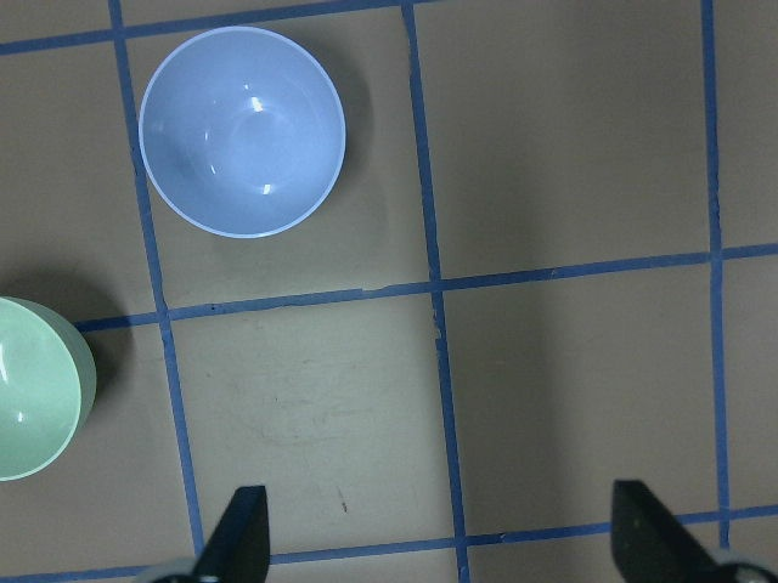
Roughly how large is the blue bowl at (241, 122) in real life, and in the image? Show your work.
True span ≈ 14.9 cm
Edges: (241, 27), (241, 237)
Span in pixels = 237 - 27 = 210 px
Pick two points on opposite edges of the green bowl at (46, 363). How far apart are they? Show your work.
True span ≈ 12.4 cm
Edges: (48, 309), (48, 464)
Span in pixels = 464 - 309 = 155 px
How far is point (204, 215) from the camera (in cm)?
42.9
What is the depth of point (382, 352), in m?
0.499
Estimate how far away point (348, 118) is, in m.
0.473
